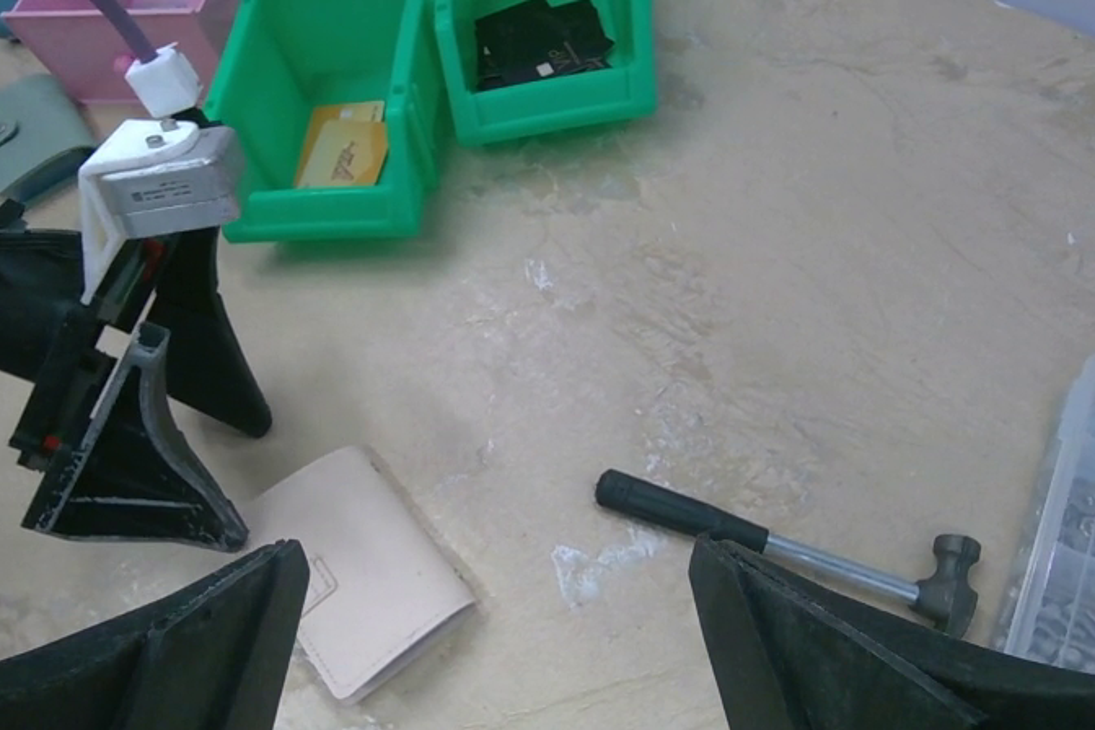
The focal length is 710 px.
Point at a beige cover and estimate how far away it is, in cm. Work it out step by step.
Location: (391, 598)
Edge pixels: (283, 481), (413, 658)
Size in pixels = √((413 − 283)² + (658 − 481)²) = 220 px
Real size ≈ 10.6 cm
Depth = focal length × real size ÷ size in pixels = 710 × 10.6 ÷ 220 = 34.2 cm
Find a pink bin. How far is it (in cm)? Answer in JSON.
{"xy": [70, 48], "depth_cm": 49.3}
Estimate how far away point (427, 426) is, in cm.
38.4
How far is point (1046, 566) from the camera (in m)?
0.276
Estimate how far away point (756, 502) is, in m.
0.340
